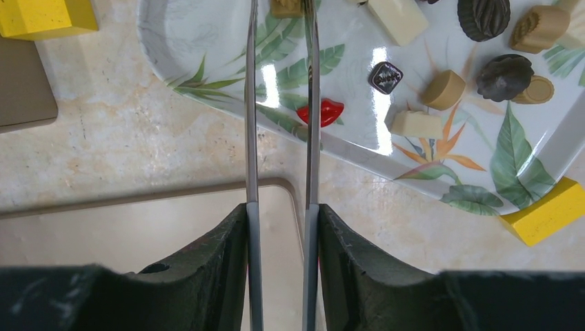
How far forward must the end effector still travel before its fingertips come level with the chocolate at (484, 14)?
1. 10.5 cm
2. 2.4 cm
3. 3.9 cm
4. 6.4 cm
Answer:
1. 10.5 cm
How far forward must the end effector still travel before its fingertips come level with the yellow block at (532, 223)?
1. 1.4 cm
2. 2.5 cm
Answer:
2. 2.5 cm
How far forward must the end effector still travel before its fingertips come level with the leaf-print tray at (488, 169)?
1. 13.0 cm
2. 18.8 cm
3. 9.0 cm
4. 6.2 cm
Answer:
4. 6.2 cm
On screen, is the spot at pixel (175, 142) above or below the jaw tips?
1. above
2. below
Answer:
1. above
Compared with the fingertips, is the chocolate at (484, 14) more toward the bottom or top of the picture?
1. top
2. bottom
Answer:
1. top
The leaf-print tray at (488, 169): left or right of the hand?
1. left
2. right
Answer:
2. right
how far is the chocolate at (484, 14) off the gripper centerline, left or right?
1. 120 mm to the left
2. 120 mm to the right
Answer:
2. 120 mm to the right
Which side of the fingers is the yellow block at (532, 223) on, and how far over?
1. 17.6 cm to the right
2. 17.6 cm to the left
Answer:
1. 17.6 cm to the right
